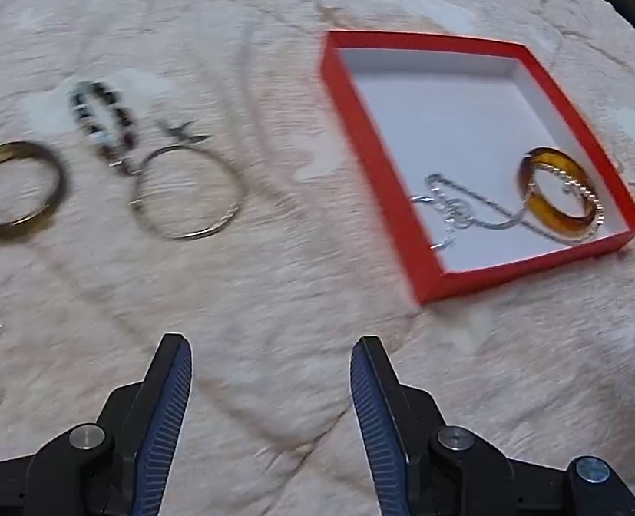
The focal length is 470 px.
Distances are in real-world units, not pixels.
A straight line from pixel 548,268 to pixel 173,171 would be 247 mm long.
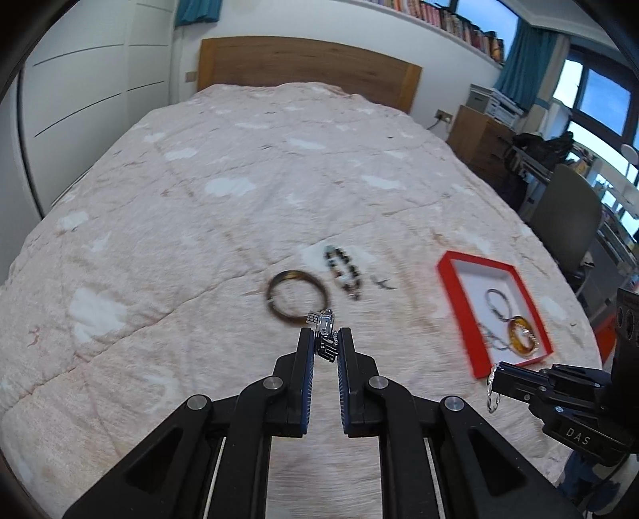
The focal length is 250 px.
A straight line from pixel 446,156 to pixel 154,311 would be 1179 mm long.
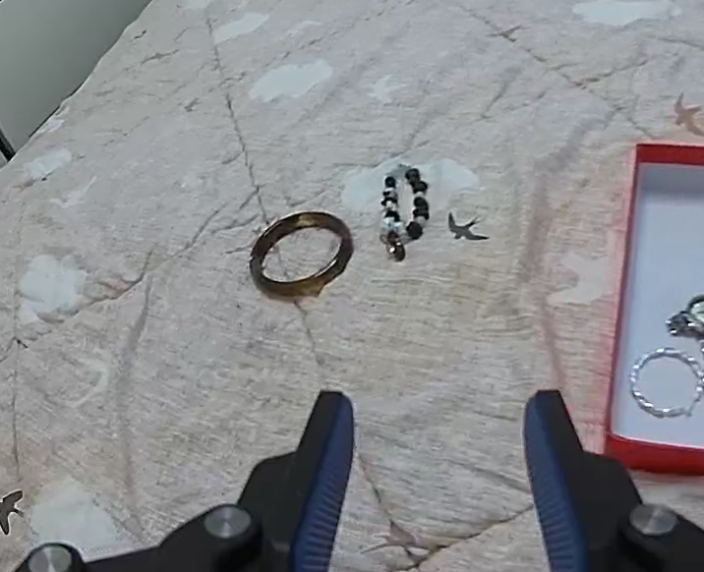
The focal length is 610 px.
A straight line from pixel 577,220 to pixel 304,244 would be 196 mm long.
